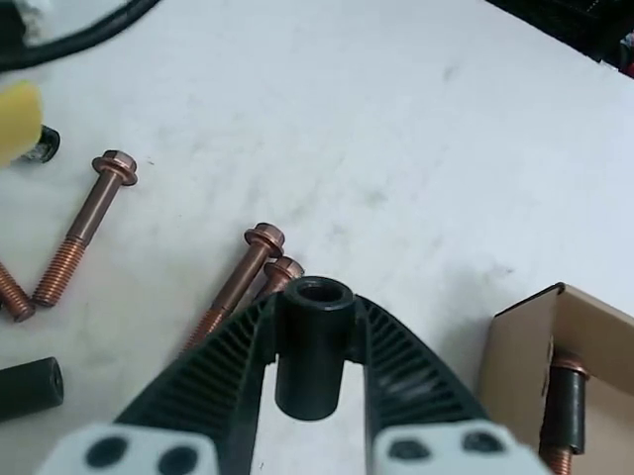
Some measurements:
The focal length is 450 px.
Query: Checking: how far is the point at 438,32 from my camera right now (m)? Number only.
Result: 0.356
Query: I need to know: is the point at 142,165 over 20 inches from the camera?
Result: no
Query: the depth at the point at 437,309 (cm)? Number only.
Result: 23.4
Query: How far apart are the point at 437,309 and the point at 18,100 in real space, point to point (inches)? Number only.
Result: 7.7
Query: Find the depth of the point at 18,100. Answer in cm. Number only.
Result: 11.1
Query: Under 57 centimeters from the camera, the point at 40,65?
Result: yes
